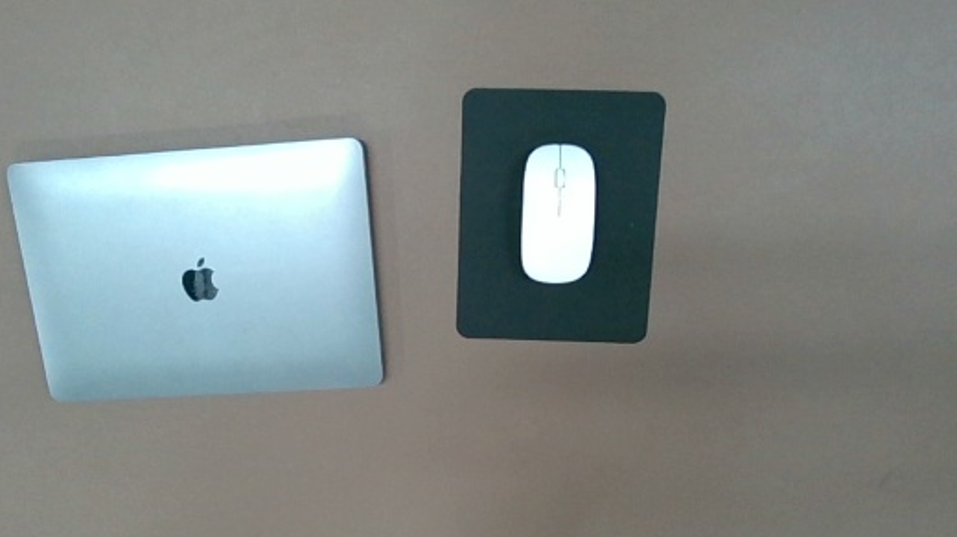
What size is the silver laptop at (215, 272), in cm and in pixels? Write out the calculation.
Actual size ≈ 30.4 cm
Edges: (31, 287), (372, 261)
Size in pixels = √((372 − 31)² + (287 − 261)²) = 342 px
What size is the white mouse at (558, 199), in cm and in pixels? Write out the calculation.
Actual size ≈ 11.2 cm
Edges: (558, 144), (558, 282)
Size in pixels = 282 − 144 = 138 px
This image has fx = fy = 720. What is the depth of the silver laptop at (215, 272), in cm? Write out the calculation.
Depth = focal length × actual size / size in pixels = 720 × 30.4 / 342 = 64.0 cm
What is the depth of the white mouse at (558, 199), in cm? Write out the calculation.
Depth = focal length × actual size / size in pixels = 720 × 11.2 / 138 = 58.4 cm
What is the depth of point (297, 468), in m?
0.66
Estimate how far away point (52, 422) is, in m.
0.66
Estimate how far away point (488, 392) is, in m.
0.64
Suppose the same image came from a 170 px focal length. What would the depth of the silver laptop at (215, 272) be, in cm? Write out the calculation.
Depth = focal length × actual size / size in pixels = 170 × 30.4 / 342 = 15.1 cm
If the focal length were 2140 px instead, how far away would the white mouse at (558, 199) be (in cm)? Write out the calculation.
Depth = focal length × actual size / size in pixels = 2140 × 11.2 / 138 = 173.7 cm
